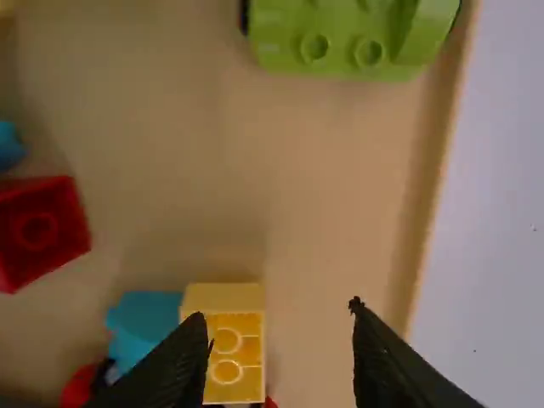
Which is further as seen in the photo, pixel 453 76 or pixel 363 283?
pixel 363 283

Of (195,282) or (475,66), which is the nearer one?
(475,66)

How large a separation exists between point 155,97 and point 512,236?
16.2cm

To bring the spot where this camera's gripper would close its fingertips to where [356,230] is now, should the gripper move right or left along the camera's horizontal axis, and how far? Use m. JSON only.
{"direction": "right", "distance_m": 0.032}

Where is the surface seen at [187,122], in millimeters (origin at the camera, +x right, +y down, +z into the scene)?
(-34, -31, 122)

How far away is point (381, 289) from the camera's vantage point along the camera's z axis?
5.99 inches

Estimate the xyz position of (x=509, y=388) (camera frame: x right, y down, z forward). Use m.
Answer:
(0.127, 0.100, 0.182)

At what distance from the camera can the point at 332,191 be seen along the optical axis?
0.442 feet

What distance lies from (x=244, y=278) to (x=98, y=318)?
0.070 metres

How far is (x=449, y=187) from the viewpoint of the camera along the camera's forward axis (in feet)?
0.457

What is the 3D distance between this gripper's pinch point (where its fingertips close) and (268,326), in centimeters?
6.6

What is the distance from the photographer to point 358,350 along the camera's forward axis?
0.090 meters

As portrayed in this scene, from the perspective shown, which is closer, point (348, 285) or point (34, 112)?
point (34, 112)

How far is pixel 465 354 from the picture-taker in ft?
0.563

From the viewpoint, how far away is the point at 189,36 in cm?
11.2

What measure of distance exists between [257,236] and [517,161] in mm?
112

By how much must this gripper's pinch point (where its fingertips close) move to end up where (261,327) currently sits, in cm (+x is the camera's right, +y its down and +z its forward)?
(-0.7, 1.2, 3.2)

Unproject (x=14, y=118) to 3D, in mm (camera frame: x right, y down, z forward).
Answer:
(-96, -32, 119)

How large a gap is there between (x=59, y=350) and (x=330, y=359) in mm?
130

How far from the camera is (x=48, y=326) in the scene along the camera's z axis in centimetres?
15.0

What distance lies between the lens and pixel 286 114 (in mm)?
123

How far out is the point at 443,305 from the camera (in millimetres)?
160

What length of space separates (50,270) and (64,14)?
3.43 inches

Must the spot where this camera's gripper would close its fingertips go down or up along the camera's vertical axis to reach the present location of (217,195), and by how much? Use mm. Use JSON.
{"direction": "up", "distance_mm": 39}

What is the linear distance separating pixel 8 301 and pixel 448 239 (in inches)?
7.73
